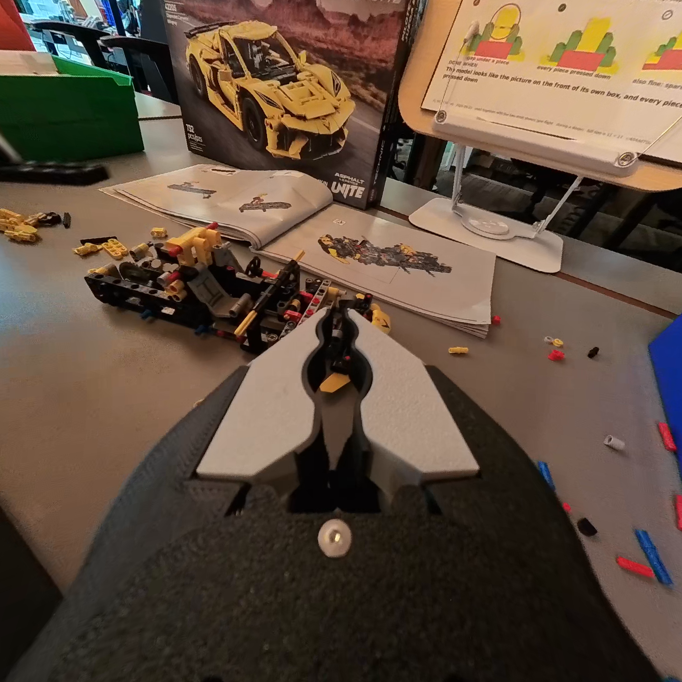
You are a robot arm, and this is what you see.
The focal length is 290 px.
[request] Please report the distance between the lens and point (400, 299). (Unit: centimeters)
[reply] I'd say 29.8 cm.
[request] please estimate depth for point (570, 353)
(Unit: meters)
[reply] About 0.274 m from the camera.
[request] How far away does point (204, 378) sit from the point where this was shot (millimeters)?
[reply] The camera is 205 mm from point (204, 378).
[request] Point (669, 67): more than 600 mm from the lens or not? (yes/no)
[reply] No
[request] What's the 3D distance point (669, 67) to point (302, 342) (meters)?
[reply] Close to 0.428 m.
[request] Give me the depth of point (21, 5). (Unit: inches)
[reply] Roughly 141.5 in from the viewpoint.
